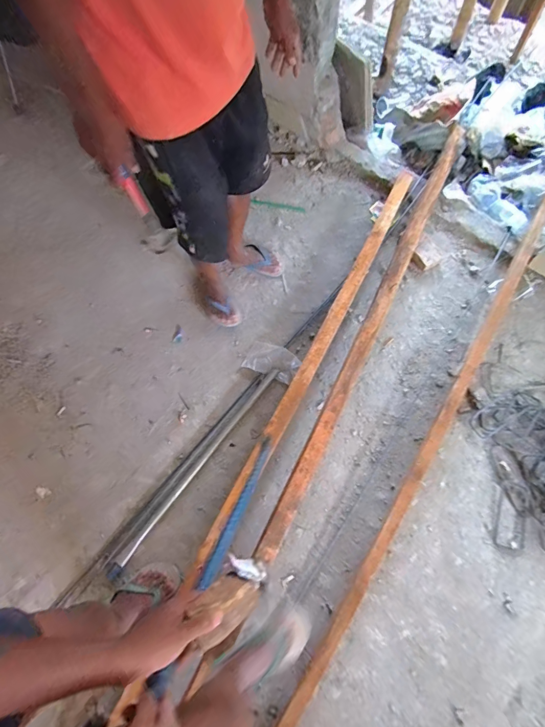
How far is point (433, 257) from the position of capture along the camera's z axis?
144.4cm

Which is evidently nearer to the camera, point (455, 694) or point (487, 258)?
point (455, 694)

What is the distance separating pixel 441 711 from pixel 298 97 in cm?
211.3

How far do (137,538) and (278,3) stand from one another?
1433 mm

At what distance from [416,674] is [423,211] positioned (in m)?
1.531

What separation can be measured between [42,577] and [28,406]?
0.581 m

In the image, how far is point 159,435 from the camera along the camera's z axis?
1.289 m

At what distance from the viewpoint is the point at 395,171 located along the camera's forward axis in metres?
1.567

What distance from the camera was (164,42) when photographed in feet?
2.103

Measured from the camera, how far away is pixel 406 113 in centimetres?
182.0

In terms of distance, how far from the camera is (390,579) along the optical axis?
43.77 inches

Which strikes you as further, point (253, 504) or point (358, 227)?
point (358, 227)

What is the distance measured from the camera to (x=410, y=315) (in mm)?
1376

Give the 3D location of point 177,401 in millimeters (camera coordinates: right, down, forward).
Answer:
(-344, 136, 1329)

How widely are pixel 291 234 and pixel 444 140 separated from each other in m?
0.775

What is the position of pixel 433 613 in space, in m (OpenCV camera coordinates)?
(0.472, 0.734, 1.082)

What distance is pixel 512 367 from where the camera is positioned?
4.311ft

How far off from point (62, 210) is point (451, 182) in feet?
5.777

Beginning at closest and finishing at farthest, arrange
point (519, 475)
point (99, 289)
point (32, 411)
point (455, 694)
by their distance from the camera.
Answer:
point (455, 694), point (519, 475), point (32, 411), point (99, 289)

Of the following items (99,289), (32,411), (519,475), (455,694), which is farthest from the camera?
(99,289)

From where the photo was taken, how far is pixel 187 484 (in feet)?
4.018

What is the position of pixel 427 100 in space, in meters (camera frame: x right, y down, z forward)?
(0.731, -1.237, 1.735)

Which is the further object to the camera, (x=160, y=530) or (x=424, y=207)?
(x=424, y=207)
